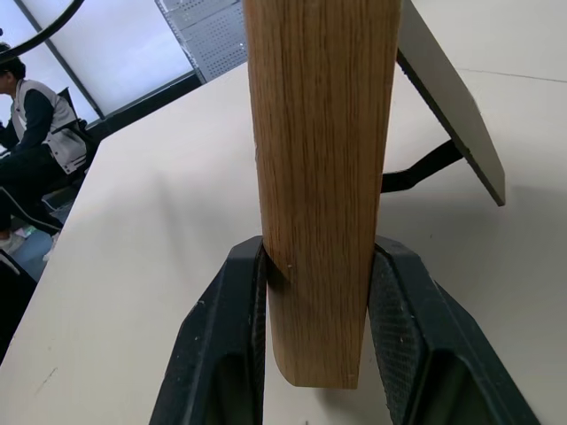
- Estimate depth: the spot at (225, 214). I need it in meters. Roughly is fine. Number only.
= 0.24
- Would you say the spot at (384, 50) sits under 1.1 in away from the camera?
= No
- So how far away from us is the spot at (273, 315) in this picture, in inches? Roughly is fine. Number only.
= 4
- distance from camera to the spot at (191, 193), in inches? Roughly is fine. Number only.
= 11
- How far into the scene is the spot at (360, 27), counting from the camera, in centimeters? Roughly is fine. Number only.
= 6
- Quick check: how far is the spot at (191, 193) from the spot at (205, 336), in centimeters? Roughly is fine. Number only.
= 23
